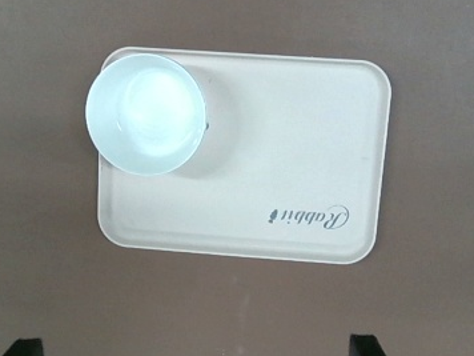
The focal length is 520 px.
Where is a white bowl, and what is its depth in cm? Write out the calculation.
Location: (145, 115)
Edges: (145, 54), (145, 175)
Apparent span = 175 - 54 = 121 px
True span ≈ 12.3 cm
Depth = focal length * true span / apparent span = 520 * 12.3 / 121 = 52.9 cm
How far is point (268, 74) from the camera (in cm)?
54.7
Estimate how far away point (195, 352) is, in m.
0.604
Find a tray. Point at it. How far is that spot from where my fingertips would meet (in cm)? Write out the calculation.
Where the fingertips would meet: pixel (199, 346), depth ≈ 16.4 cm
Tray: pixel (282, 178), depth ≈ 56.3 cm
Ahead = object depth - fingertip depth = 56.3 - 16.4 = 39.9 cm
Right of the fingertips ≈ 6.6 cm
Down from the fingertips ≈ -3.3 cm
Straight-line distance = sqrt(ahead^2 + right^2 + down^2) = sqrt(39.9^2 + 6.6^2 + (-3.3)^2) = 40.6 cm
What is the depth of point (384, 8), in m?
0.530
